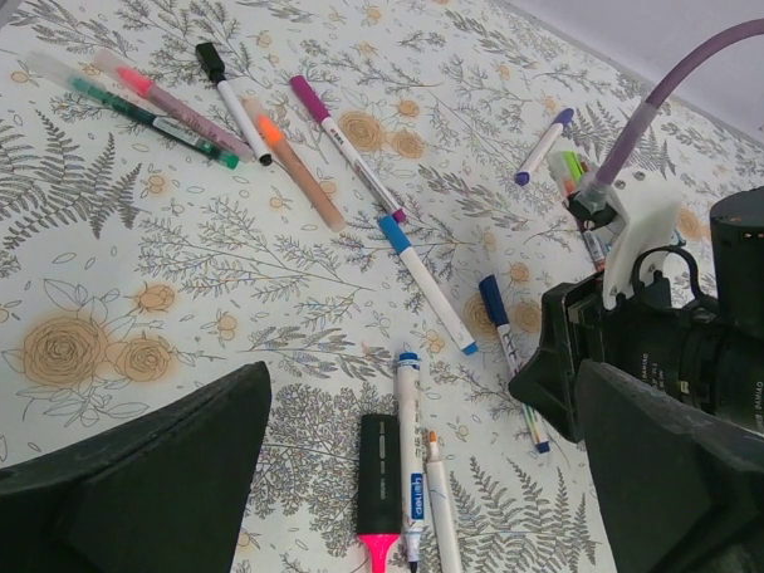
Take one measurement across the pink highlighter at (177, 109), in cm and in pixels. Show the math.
Physical span ≈ 12.7 cm
Edges: (97, 55), (251, 160)
Apparent span = √((251 − 97)² + (160 − 55)²) = 186 px
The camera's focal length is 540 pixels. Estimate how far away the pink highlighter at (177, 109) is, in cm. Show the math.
Distance from the camera = focal length × physical span ÷ apparent span = 540 × 12.7 ÷ 186 = 36.9 cm
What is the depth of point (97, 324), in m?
0.31
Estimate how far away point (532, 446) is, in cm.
40.0
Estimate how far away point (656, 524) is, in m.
0.10
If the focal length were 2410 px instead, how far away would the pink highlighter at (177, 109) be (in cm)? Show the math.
Distance from the camera = focal length × physical span ÷ apparent span = 2410 × 12.7 ÷ 186 = 164.6 cm
